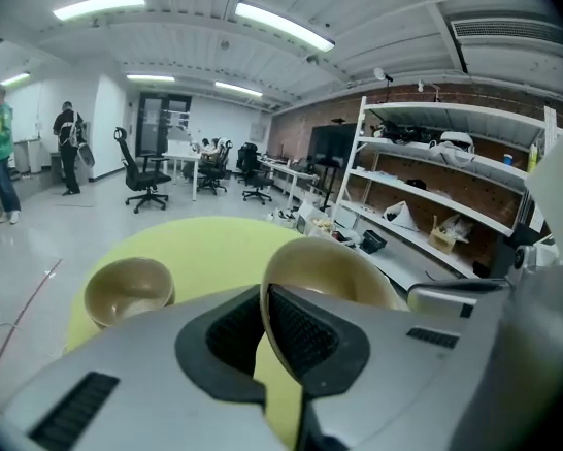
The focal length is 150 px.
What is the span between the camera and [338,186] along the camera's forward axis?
2983mm

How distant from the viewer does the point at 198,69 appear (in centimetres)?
258.2

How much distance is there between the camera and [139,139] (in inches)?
144.52

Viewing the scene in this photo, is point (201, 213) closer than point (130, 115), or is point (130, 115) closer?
point (201, 213)

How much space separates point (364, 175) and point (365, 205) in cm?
54.5

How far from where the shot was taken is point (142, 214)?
1.716 metres

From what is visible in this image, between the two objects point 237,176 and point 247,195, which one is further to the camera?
point 237,176

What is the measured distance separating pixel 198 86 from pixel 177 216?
4.391m

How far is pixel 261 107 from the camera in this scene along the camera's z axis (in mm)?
4934

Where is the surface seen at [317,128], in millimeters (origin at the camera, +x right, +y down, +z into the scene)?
(761, -1944, 2813)

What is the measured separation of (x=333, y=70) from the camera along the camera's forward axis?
7.187ft

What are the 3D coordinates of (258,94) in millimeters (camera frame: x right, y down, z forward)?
(-581, -3686, 3508)

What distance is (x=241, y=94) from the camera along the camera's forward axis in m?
4.045

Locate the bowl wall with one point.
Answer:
(334, 272)

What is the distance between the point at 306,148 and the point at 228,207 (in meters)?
2.722

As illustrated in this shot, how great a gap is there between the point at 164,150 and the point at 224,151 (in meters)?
3.081

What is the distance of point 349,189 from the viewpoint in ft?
9.064

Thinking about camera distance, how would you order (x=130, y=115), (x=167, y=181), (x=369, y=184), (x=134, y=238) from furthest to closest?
(x=130, y=115)
(x=369, y=184)
(x=167, y=181)
(x=134, y=238)
